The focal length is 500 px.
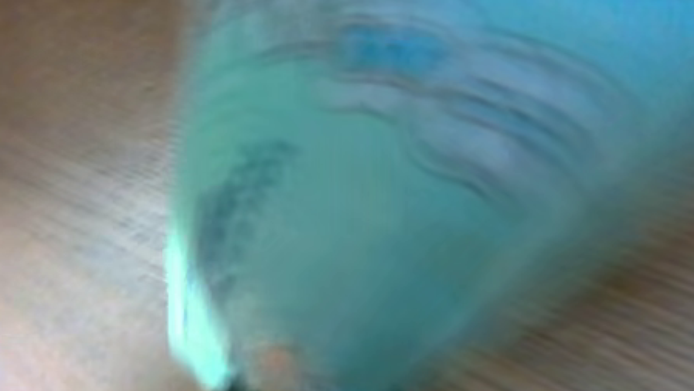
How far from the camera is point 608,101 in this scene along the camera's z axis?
79 millimetres

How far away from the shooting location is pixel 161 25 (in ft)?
0.384

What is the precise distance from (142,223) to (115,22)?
5.5cm

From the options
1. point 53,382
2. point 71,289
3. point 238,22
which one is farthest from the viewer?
point 53,382

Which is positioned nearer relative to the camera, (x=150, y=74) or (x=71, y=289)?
(x=150, y=74)

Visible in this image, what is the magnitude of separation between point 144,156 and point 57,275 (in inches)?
2.92

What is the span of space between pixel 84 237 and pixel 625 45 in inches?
6.05

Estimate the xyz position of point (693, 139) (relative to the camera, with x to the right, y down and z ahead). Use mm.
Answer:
(49, -8, 76)

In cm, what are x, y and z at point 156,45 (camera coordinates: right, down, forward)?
(-4.6, -3.6, 12.0)

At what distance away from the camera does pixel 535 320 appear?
0.094 meters

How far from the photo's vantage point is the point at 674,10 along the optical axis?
0.236 ft

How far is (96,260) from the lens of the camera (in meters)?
0.157

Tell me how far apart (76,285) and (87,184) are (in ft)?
0.139

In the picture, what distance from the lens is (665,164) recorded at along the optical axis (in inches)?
3.07

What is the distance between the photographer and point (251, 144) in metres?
0.113

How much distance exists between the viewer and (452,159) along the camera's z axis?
92mm

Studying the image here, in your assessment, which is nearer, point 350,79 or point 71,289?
point 350,79

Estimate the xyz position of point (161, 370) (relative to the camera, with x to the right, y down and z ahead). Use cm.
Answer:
(-6.0, 5.7, 15.7)

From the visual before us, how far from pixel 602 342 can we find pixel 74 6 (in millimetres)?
145

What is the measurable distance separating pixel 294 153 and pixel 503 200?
44 millimetres

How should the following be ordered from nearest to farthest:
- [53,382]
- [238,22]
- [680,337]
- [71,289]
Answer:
[680,337] < [238,22] < [71,289] < [53,382]

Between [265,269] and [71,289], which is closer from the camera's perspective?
[265,269]

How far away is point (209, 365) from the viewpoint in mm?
143
